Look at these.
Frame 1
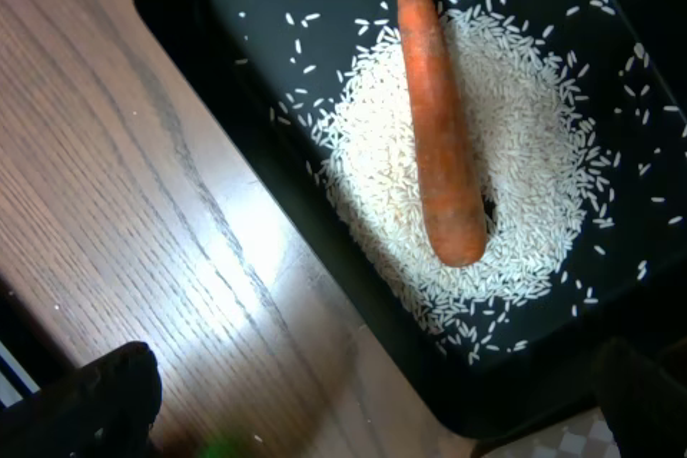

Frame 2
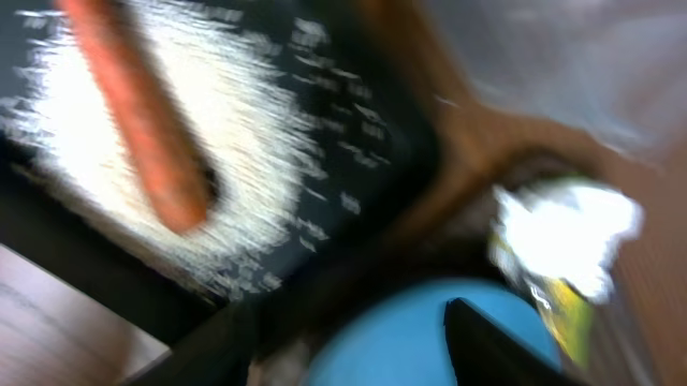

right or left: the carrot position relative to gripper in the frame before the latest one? Right.
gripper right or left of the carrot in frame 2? Right.
